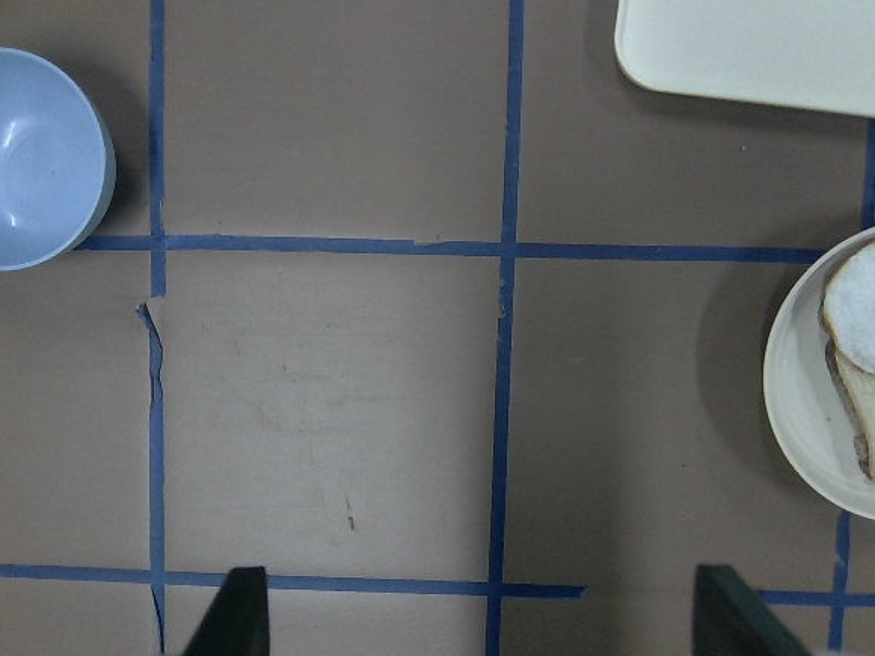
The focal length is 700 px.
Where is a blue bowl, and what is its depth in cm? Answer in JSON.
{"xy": [17, 156], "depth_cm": 46.7}
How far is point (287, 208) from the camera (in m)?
0.475
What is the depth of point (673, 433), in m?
0.481
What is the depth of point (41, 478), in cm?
49.3
